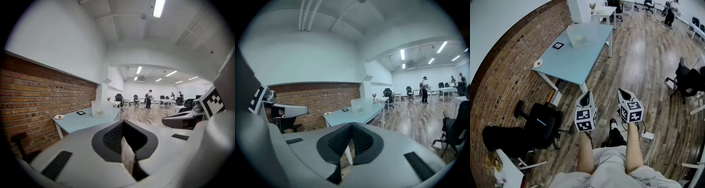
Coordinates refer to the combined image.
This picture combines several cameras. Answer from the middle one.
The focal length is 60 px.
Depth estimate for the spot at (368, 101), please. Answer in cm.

87.8 centimeters.

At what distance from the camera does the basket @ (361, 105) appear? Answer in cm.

Looks like 89.9 centimeters.

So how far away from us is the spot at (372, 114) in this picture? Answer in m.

Its depth is about 0.831 meters.

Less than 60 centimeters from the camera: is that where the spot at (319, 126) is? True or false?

false

